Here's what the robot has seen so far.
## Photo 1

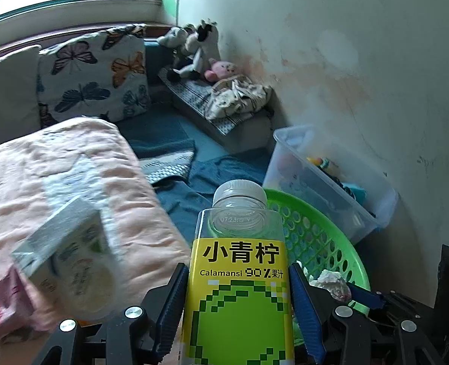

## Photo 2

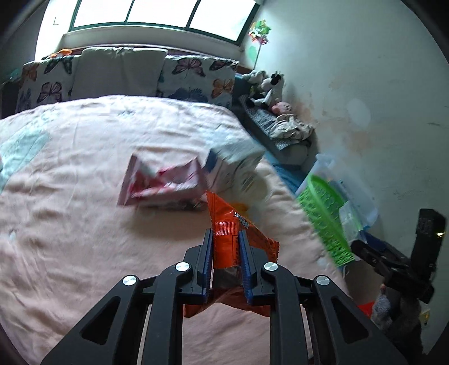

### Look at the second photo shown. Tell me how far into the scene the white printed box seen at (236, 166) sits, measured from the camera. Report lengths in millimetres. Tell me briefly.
Approximately 251mm.

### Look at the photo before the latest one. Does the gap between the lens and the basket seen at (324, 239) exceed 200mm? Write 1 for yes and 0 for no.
1

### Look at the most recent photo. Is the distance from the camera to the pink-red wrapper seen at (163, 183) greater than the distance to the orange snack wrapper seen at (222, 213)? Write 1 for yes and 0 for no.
1

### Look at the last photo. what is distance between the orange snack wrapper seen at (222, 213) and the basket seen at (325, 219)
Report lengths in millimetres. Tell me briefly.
Estimated: 265mm.

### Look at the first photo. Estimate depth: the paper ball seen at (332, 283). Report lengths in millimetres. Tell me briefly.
Maybe 215mm.

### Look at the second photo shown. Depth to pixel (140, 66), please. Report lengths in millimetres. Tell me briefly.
Somewhere near 742mm.

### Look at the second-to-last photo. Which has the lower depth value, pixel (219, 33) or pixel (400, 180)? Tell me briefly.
Looks like pixel (400, 180).

